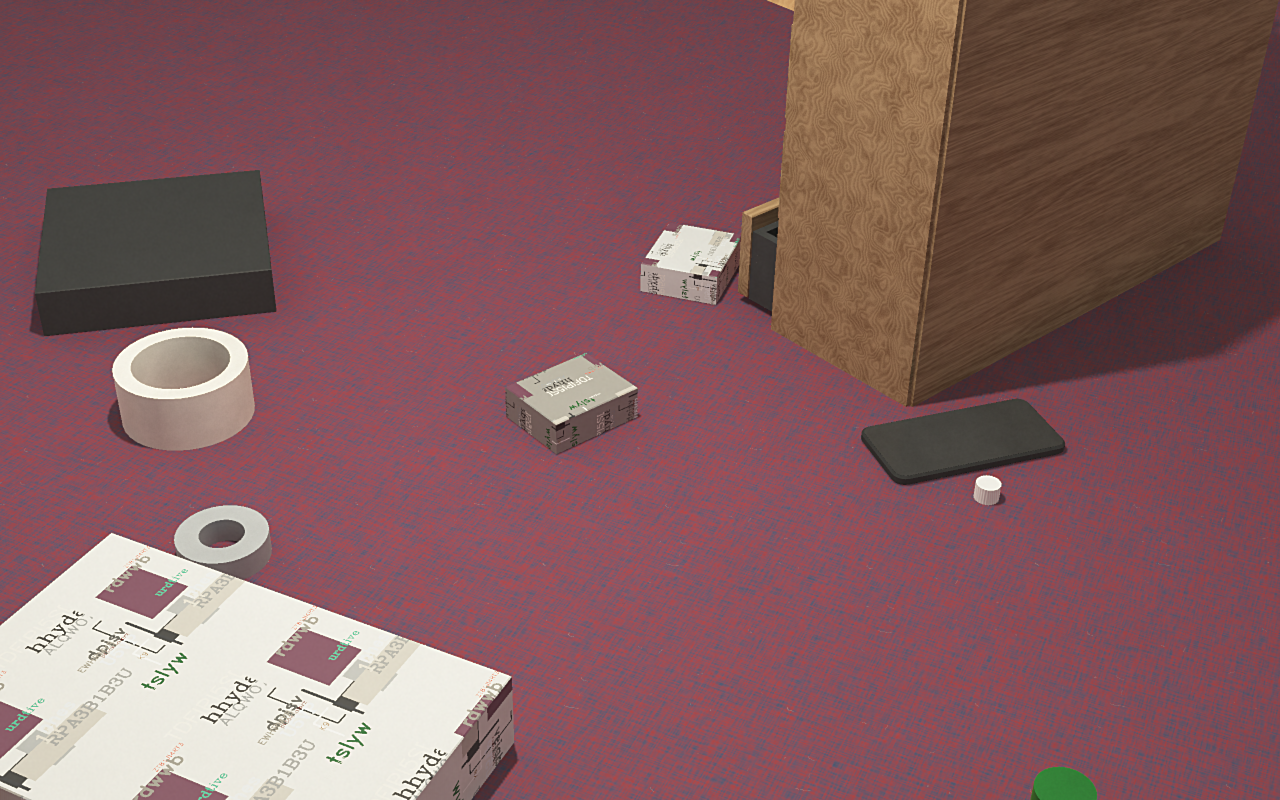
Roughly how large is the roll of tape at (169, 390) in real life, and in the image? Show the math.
Actual size: about 9.9 cm
Opposite edges: (118, 398), (250, 379)
Size in the image = sqrt((250 - 118)^2 + (398 - 379)^2) = 133 px
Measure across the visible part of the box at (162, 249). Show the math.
Actual size: about 19.5 cm
Opposite edges: (38, 263), (267, 238)
Size in the image = sqrt((267 - 38)^2 + (263 - 238)^2) = 230 px
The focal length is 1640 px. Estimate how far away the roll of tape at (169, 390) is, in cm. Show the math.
Distance from the camera = focal length * actual size / size in the image = 1640 * 9.9 / 133 = 122.1 cm
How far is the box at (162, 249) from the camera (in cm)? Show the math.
Distance from the camera = focal length * actual size / size in the image = 1640 * 19.5 / 230 = 139.0 cm
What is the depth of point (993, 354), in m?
1.39
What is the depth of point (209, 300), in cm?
141.9
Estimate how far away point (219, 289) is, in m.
1.42
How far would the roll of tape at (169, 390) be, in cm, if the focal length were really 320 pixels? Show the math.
Distance from the camera = focal length * actual size / size in the image = 320 * 9.9 / 133 = 23.8 cm
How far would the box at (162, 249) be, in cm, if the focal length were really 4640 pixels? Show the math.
Distance from the camera = focal length * actual size / size in the image = 4640 * 19.5 / 230 = 393.4 cm
